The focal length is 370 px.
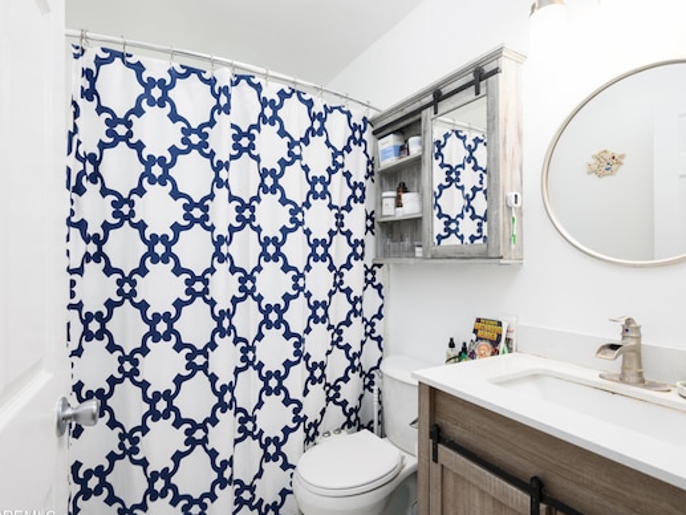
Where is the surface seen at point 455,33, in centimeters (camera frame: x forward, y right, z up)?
(174, 53, 105)

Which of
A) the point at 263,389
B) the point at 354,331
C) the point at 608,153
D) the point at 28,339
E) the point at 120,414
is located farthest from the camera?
the point at 354,331

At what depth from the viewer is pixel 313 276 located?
6.09 feet

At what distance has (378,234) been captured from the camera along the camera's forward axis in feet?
6.77

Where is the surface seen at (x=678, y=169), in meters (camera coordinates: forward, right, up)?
(1.05, 0.96, 0.25)

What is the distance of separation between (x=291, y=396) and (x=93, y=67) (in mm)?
1568

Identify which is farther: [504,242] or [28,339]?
[504,242]

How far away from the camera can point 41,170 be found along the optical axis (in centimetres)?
68

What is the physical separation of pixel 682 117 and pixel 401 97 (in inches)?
51.5

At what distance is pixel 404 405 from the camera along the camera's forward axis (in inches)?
66.6

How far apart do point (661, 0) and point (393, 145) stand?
110 cm

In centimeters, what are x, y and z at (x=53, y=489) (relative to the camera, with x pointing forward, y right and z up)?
(73, -57, -45)

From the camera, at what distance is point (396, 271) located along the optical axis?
2.14 meters

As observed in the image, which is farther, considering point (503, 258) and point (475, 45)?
point (475, 45)

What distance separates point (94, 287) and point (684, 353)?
193 centimetres

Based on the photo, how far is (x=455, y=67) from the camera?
174 centimetres

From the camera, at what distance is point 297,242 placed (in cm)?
177

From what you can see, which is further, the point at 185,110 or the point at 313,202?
the point at 313,202

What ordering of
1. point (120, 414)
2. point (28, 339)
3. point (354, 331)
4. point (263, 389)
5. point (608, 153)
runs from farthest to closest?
point (354, 331) → point (263, 389) → point (120, 414) → point (608, 153) → point (28, 339)

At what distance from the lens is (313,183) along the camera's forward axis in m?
1.86

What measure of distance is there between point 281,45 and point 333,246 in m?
1.38

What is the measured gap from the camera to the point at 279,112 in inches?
68.1

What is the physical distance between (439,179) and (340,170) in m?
0.55
